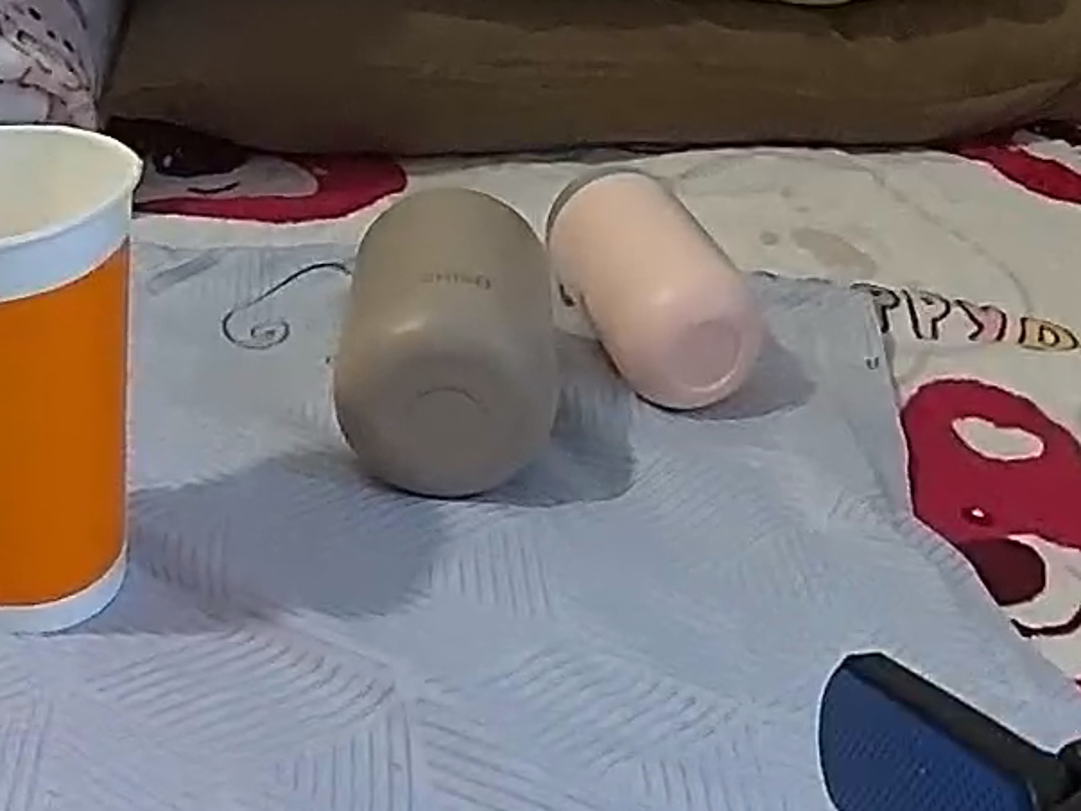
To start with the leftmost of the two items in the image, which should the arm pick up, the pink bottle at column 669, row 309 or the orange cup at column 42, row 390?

the orange cup

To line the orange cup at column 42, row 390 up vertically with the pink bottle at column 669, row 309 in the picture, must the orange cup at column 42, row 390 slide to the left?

no

